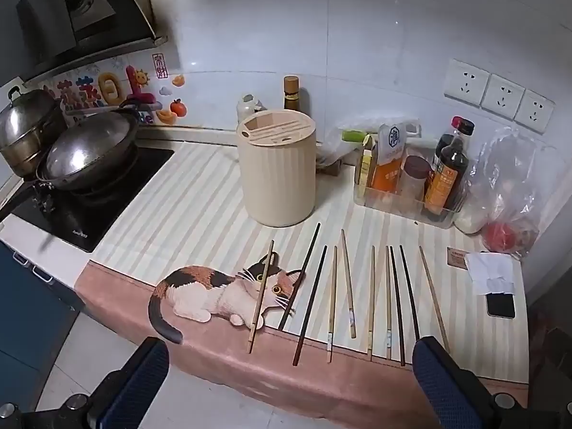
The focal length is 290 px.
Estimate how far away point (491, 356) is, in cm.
43.7
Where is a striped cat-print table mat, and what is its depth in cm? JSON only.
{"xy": [192, 224], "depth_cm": 62.3}
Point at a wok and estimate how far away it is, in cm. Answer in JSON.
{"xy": [89, 157], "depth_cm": 60.7}
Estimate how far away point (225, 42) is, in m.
0.552
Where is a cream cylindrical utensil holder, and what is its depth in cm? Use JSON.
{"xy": [277, 169], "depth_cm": 49.6}
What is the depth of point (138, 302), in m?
0.504
